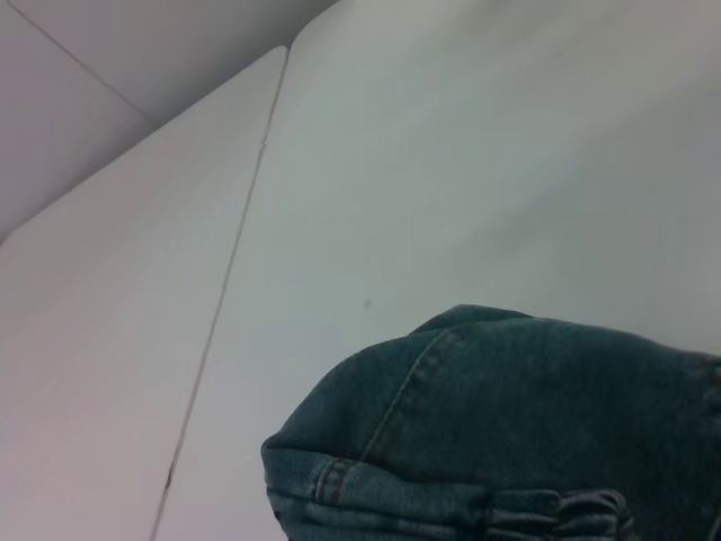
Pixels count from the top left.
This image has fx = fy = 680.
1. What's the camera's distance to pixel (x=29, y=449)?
Maybe 22.9 in.
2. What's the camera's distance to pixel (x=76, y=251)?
Maybe 31.7 in.
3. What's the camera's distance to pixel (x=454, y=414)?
Maybe 9.7 in.
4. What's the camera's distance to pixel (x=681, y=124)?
Maybe 11.8 in.
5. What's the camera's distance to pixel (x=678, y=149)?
Maybe 11.5 in.
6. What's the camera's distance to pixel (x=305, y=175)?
Maybe 20.3 in.
